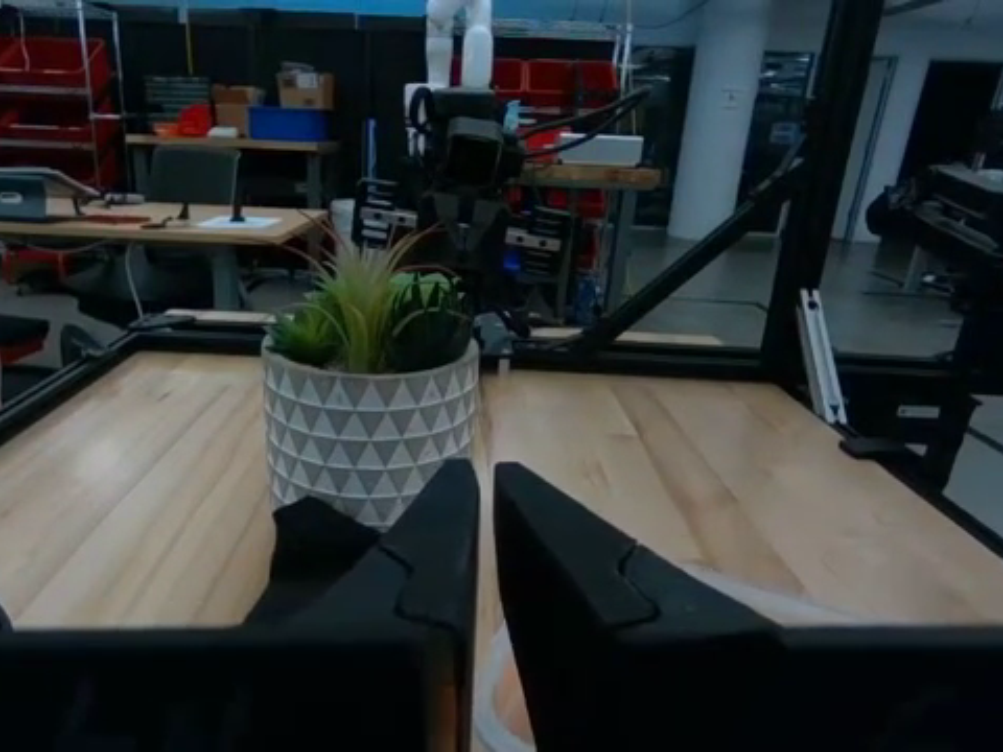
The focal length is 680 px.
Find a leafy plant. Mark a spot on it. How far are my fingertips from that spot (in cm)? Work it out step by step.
Where the fingertips would meet: at (487, 501), depth ≈ 11.0 cm
Leafy plant: at (381, 322), depth ≈ 37.5 cm
Forward = object depth − fingertip depth = 37.5 − 11.0 = 26.5 cm
Right of the fingertips ≈ -3.4 cm
Down from the fingertips ≈ -5.2 cm
Total distance = √(forward² + right² + down²) = √(26.5² + (-3.4)² + (-5.2)²) = 27.2 cm
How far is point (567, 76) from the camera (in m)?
5.448
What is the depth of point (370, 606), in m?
0.062
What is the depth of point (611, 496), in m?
0.517
